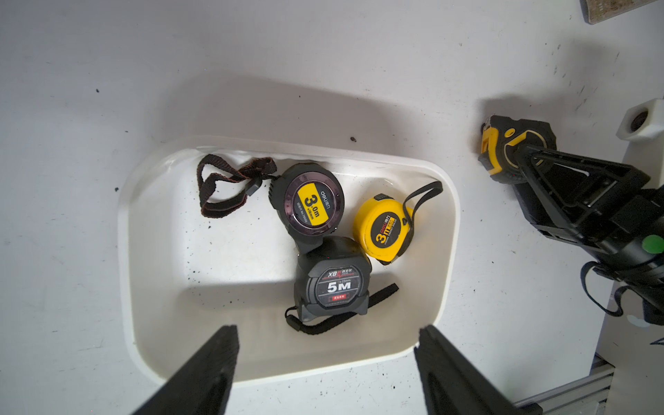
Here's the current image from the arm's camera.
gripper approach distance the white storage box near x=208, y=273 ... 0.099 m
remaining gripper advance to the dark strap near x=333, y=320 ... 0.089 m
side offset from the jaws to the white storage box ... Left by 0.108 m
the round black tape measure near x=305, y=192 L/R of the fingertips ... Left
